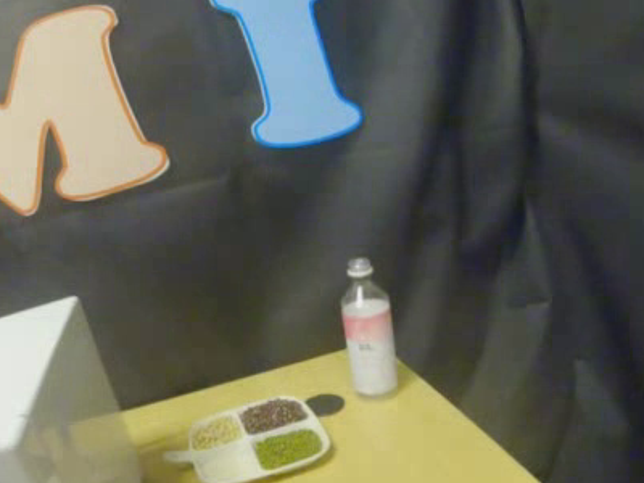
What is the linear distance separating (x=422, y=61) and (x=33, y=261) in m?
0.635

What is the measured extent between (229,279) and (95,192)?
22.1 cm

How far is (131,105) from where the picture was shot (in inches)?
24.10

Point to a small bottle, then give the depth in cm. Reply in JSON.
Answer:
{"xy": [369, 330], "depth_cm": 58.6}

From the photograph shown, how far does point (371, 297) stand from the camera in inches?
23.41

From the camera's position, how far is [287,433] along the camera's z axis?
1.779 ft

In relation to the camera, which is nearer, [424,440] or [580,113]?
[424,440]

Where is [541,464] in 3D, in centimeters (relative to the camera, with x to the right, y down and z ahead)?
(46.3, 44.6, 86.7)

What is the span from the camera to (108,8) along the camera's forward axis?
0.583 meters

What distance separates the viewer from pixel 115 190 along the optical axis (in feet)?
2.036

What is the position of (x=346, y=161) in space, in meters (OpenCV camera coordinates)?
(0.039, -0.128, 0.719)

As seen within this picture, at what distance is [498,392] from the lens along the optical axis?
2.787 feet

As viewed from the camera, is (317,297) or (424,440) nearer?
(424,440)

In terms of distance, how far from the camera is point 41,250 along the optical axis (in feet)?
1.964

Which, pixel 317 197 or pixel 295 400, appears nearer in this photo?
pixel 295 400

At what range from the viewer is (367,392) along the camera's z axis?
604 mm

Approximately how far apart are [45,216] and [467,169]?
0.611 meters

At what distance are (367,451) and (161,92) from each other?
547 millimetres
